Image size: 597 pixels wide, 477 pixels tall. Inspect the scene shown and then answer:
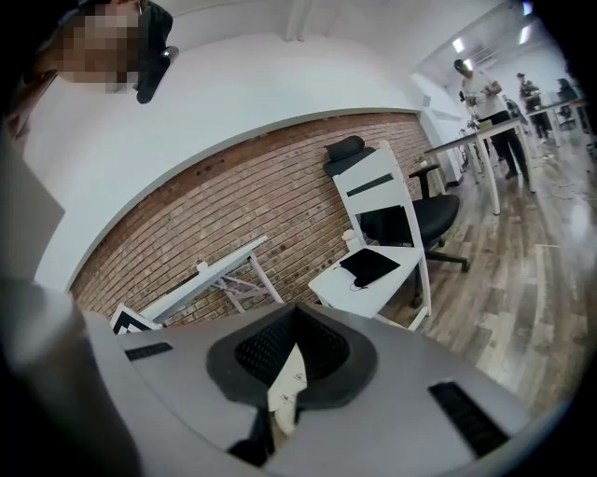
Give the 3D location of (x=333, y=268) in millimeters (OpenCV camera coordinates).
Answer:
(172, 160, 693)

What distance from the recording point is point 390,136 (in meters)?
1.260

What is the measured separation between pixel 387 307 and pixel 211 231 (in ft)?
4.034

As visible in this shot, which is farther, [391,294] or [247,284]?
[247,284]

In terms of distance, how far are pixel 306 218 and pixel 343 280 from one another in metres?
0.577

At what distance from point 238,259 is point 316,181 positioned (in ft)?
2.794

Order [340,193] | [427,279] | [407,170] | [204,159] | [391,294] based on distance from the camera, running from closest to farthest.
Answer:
[391,294] → [427,279] → [340,193] → [204,159] → [407,170]

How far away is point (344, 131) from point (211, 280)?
1.494m

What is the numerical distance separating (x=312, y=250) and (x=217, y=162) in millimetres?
944

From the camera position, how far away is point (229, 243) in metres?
0.883

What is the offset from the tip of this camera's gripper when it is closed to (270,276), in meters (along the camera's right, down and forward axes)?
(-0.201, 0.221, 0.849)

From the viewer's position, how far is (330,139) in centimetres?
106.1

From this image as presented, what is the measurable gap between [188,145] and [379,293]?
1.259m

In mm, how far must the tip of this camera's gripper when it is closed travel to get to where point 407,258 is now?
538

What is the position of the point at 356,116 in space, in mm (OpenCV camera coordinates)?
(592, -1251, 1131)

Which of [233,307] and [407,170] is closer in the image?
[233,307]

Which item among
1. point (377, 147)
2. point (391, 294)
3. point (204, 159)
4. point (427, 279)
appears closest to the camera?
point (391, 294)

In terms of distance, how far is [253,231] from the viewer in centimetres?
92.4

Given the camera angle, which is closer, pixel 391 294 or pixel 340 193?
pixel 391 294

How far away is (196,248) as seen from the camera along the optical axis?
82.3 centimetres

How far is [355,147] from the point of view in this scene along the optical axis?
94.5 centimetres

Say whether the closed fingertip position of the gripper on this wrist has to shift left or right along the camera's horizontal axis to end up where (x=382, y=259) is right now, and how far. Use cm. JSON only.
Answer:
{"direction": "right", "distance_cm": 33.9}

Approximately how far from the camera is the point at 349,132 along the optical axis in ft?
3.641

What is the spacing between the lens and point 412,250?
470 millimetres

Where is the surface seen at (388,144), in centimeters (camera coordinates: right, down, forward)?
(32.1, -33.5, 40.4)

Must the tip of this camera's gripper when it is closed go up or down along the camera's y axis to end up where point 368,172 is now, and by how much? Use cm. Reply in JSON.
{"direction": "up", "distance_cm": 32.4}

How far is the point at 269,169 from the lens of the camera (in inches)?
37.12
